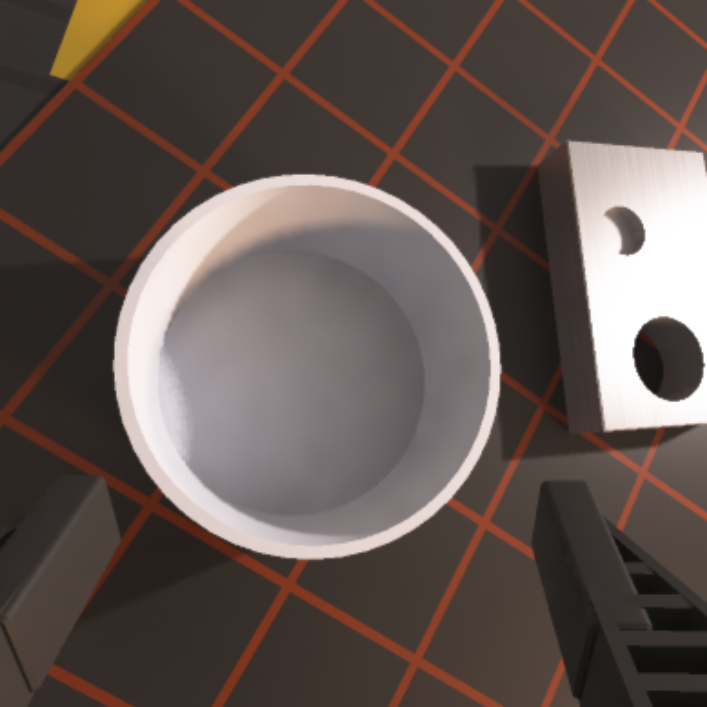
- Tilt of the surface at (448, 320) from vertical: 2 deg
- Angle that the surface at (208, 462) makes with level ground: 0 deg
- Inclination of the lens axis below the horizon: 75 deg
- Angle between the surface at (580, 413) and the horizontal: 90 deg
